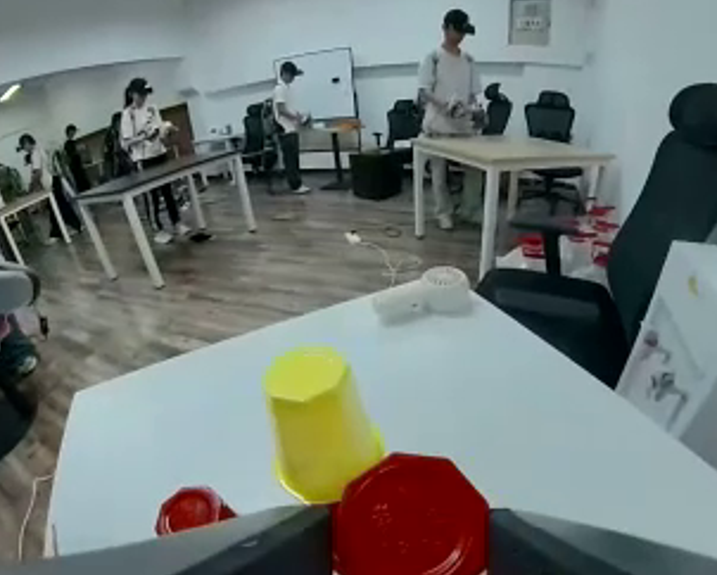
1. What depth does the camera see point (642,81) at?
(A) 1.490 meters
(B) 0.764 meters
A
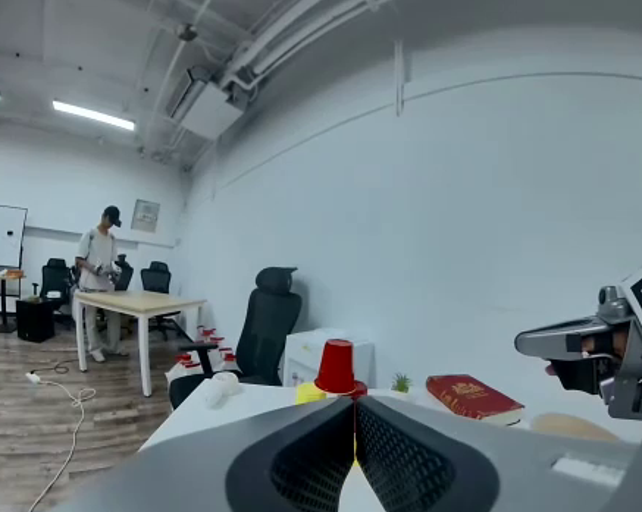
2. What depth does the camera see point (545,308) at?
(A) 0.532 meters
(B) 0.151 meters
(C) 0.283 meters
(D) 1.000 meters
A
